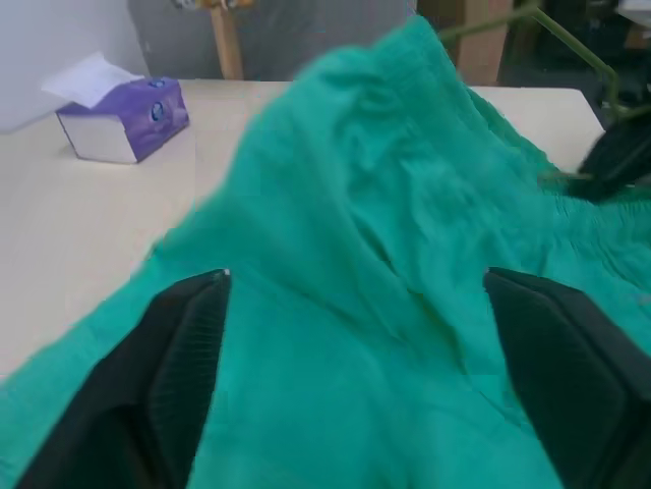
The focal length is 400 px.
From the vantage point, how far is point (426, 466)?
0.16 metres

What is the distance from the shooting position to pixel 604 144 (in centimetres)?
24.1

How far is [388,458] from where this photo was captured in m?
0.17

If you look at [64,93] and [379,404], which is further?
[64,93]

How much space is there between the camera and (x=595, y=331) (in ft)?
0.22

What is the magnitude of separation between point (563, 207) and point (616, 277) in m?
0.05

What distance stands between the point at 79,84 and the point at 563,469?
516mm

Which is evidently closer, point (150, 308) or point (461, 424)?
point (150, 308)

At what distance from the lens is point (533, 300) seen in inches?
3.14

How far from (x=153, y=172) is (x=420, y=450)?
0.38m

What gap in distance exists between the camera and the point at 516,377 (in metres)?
0.09

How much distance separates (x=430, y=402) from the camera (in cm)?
18.0

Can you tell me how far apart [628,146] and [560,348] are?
0.716 feet

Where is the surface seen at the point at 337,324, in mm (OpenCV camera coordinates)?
(5, 39, 200)

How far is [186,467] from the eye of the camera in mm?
69

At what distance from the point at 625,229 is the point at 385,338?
16.9 cm

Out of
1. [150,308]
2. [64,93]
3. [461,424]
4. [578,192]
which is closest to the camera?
[150,308]

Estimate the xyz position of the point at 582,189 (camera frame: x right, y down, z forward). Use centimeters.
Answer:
(15.6, -3.4, 24.2)

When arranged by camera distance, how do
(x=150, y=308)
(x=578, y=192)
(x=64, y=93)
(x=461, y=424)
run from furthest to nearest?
(x=64, y=93)
(x=578, y=192)
(x=461, y=424)
(x=150, y=308)

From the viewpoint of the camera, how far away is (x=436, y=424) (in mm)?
173

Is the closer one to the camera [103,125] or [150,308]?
[150,308]

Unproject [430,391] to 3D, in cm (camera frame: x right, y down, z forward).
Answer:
(4.8, 6.7, 18.4)
